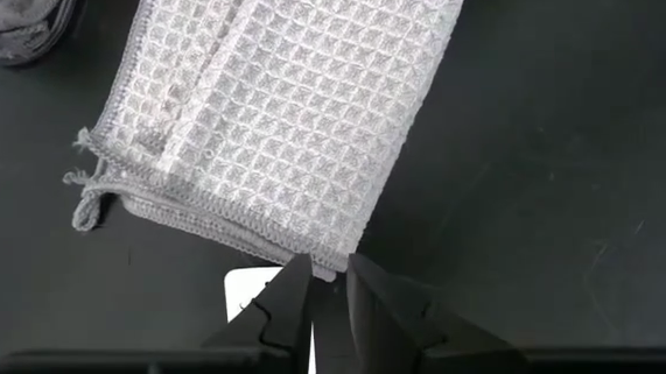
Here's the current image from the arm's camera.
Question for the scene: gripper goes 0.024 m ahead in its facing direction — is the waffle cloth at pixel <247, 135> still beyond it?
Yes.
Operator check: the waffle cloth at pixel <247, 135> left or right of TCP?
Left.
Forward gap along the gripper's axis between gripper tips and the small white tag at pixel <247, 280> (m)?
Approx. 0.045 m.
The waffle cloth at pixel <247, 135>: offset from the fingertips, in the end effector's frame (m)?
Left: 0.027 m; up: 0.033 m; forward: 0.039 m.
